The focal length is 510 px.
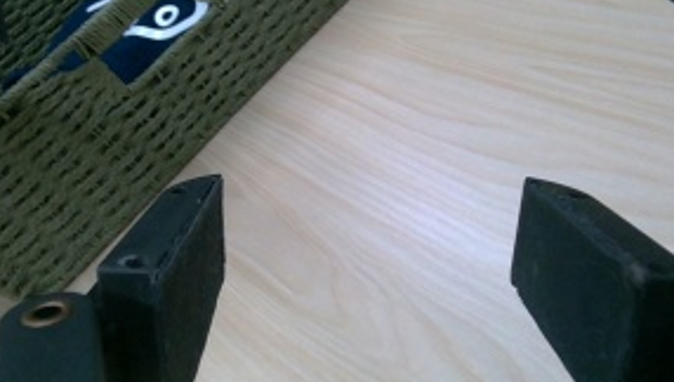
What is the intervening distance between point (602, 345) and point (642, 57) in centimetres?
26.9

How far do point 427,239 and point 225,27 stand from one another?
0.672 feet

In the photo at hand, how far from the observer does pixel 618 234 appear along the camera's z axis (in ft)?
0.254

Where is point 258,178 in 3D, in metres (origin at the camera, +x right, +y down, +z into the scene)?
(-0.053, -0.009, 0.342)

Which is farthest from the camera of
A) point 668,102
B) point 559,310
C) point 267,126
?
point 267,126

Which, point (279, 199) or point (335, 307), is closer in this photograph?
point (335, 307)

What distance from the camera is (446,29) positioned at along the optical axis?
0.357m

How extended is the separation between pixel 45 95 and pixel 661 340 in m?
0.314

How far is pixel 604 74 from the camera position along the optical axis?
29.2 centimetres

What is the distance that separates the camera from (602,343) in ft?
0.250

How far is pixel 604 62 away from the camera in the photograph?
0.296 meters

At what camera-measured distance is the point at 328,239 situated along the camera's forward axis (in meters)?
0.296

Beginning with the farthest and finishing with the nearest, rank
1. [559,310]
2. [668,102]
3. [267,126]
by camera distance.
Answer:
1. [267,126]
2. [668,102]
3. [559,310]

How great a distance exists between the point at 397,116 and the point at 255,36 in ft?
0.415

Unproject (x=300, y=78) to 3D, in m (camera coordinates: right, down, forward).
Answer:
(-0.028, -0.085, 0.384)

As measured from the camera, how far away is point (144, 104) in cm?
33.4

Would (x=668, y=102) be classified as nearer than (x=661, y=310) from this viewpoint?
No

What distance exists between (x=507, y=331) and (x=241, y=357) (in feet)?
0.447

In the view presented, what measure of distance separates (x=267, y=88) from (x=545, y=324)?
1.080 feet

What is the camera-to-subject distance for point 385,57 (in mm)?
363

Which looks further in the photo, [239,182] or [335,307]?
[239,182]

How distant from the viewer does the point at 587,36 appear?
1.017ft

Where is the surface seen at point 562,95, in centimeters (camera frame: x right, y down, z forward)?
(12.8, -5.5, 29.4)
